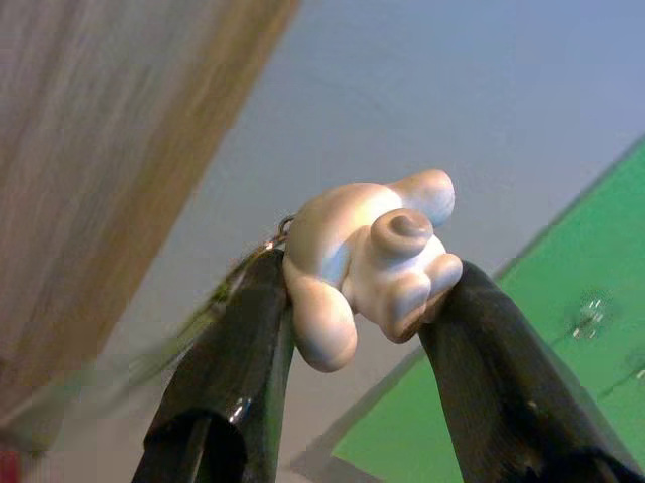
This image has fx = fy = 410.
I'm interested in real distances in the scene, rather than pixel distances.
<question>Let me check the distance from point (550, 377) to point (620, 164).</question>
<answer>381 millimeters</answer>
<question>Looking at this photo, would you say point (620, 164) is nearer to the camera than point (358, 227)?</question>
<answer>No</answer>
<question>Quick check: how far is point (312, 176) from point (539, 353)?</question>
<answer>329 millimeters</answer>
<question>Okay, point (395, 210) versus point (312, 176): which one's closer to the camera?</question>
<answer>Point (395, 210)</answer>
<question>does point (353, 205) sit closer to the lens than point (539, 353) does</question>
<answer>No</answer>
<question>From the camera, how far is point (550, 377)?</question>
<answer>61 millimeters</answer>
